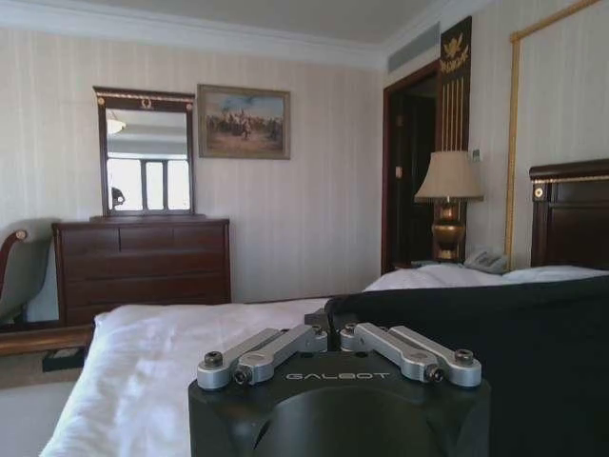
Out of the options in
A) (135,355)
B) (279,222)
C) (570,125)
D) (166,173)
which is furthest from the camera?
(279,222)

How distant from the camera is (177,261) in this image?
2696 millimetres

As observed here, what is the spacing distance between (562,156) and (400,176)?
5.527 ft

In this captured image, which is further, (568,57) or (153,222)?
(153,222)

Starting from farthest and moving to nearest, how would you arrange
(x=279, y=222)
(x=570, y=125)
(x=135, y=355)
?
1. (x=279, y=222)
2. (x=570, y=125)
3. (x=135, y=355)

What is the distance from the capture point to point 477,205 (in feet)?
8.240

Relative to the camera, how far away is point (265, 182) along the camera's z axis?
3.342m

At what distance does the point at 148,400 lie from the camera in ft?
2.352

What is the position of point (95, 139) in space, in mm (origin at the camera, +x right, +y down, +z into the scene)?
(-1628, -732, 2890)

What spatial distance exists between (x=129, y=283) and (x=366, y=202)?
2209 mm

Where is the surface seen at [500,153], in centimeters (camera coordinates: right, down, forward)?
(121.5, -49.7, 231.2)

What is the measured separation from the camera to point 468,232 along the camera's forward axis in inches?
102.17

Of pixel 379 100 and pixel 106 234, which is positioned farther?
pixel 379 100

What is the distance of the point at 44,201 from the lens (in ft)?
9.227

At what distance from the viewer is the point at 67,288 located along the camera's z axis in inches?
97.87

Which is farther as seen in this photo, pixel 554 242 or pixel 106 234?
pixel 106 234

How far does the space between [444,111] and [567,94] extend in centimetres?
92.6

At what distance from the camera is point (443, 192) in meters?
2.318

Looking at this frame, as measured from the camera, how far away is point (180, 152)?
3059 millimetres

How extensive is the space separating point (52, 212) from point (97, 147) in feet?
1.979

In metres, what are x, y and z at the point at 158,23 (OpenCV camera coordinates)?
(-1.170, -1.677, 2.960)

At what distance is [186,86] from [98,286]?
1713 mm

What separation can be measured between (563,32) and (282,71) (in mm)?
2113
